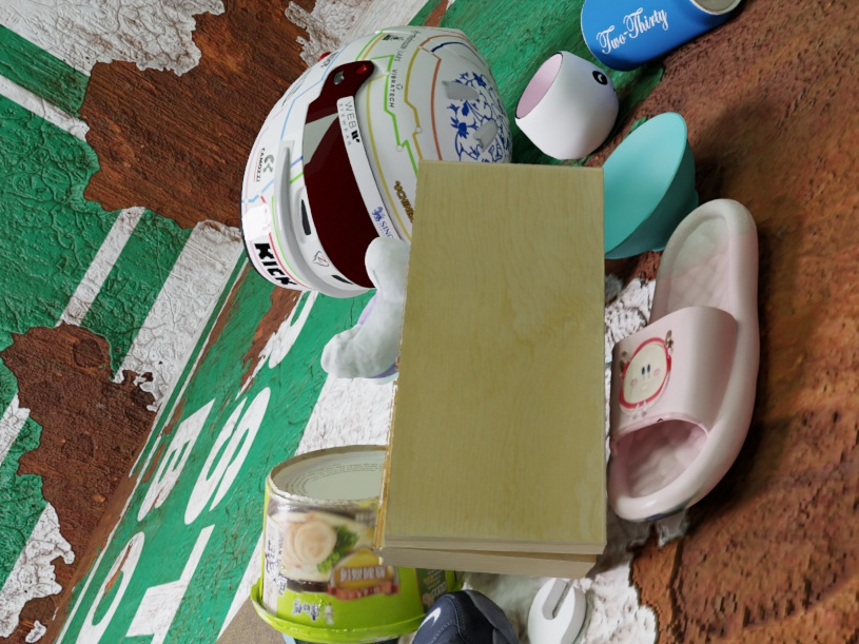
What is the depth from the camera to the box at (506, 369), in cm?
59.1
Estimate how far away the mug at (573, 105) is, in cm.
90.0
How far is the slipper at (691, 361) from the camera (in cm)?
56.8
